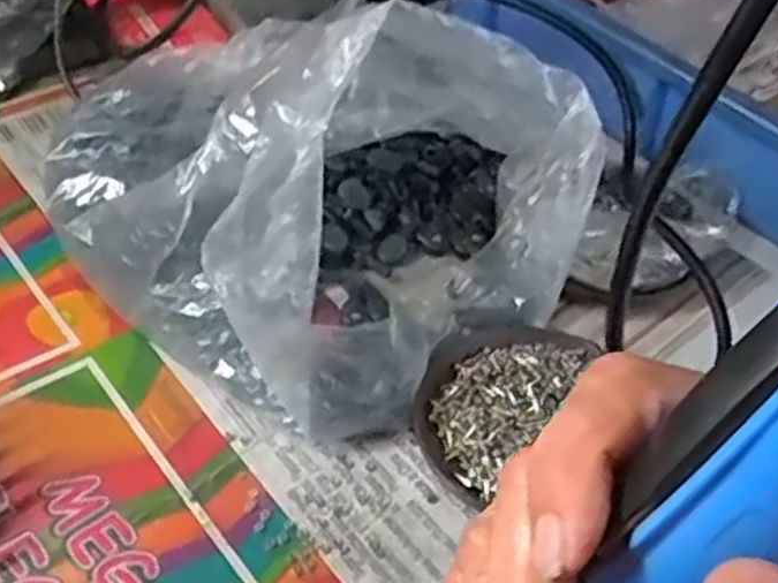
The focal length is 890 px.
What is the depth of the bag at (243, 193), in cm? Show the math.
Edges: (41, 165), (603, 165)
True size ≈ 29.0 cm
Size in pixels = 603 - 41 = 562 px
Distance = focal length * true size / size in pixels = 890 * 29.0 / 562 = 45.9 cm
